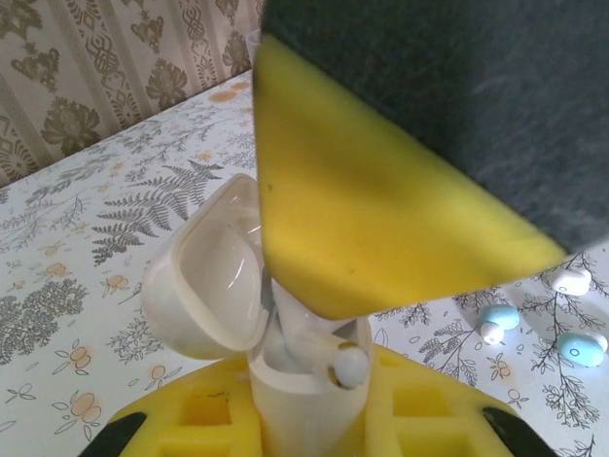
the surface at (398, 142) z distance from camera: 0.04 m
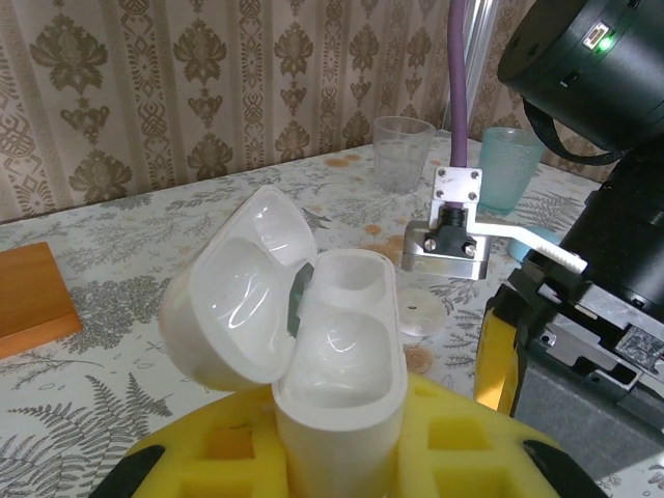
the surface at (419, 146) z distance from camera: 0.54 m
